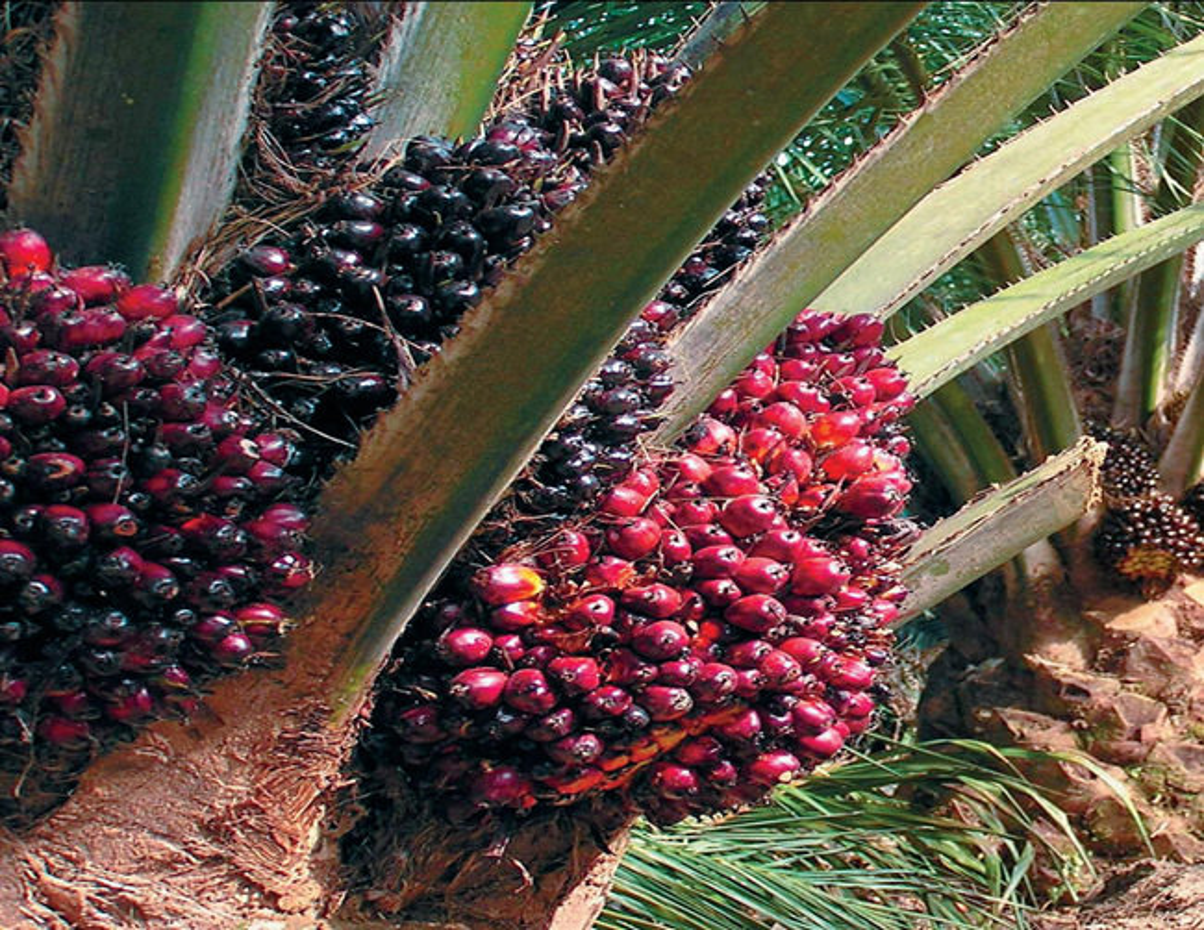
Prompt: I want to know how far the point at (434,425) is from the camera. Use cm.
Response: approx. 120.1 cm

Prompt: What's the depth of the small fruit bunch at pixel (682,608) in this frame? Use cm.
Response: approx. 131.1 cm

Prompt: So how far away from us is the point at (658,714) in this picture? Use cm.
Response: approx. 129.0 cm

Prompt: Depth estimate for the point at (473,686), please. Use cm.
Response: approx. 128.3 cm

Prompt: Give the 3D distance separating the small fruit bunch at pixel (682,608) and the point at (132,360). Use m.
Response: approx. 0.402 m

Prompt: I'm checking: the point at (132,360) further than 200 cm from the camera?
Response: no

